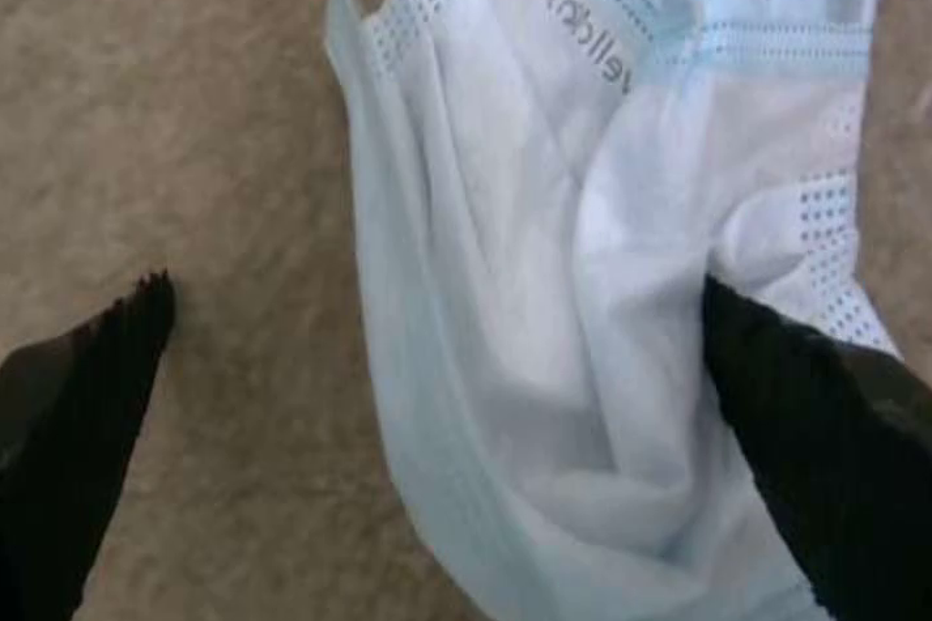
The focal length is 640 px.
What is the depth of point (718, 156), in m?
0.12
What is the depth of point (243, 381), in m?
0.12
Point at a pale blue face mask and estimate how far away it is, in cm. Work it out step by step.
Pixel: (582, 266)
Endpoints: (359, 281), (856, 267)
Size in pixels = sqrt((856 - 359)^2 + (281 - 267)^2) = 497 px
Actual size: about 9.1 cm
Distance from the camera = focal length * actual size / size in pixels = 640 * 9.1 / 497 = 11.7 cm
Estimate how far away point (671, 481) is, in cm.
11.0
